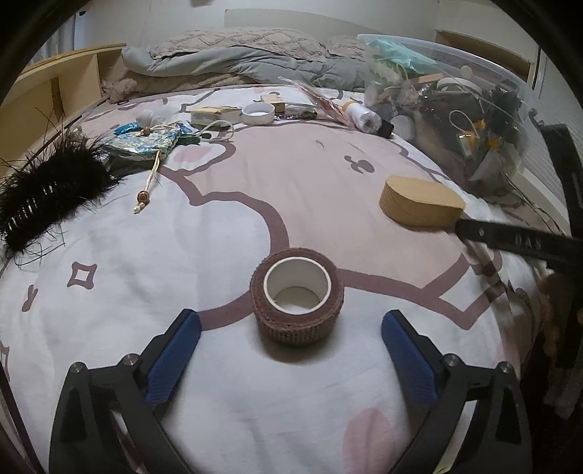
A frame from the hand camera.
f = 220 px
- Calculate the distance from the white bottle at (363, 118) to the patterned pouch at (145, 142).
- Around 31.6 centimeters
- Compare the depth of the white bottle at (363, 118) and the patterned pouch at (145, 142). Which is farther?
- The white bottle
- So how far away from us is pixel (321, 245) in this picture?
- Around 13.7 centimeters
- I'm trying to tell which is farther from the camera, pixel (415, 87) or pixel (231, 310).
- Pixel (415, 87)
- How far do you reckon pixel (231, 310) is from pixel (415, 87)?
- Around 41.0 centimeters
- What is the depth value of pixel (223, 142)?
- Around 24.1 centimeters
- From where this photo was taken, how far away is pixel (427, 181)?
- Around 17.1 centimeters
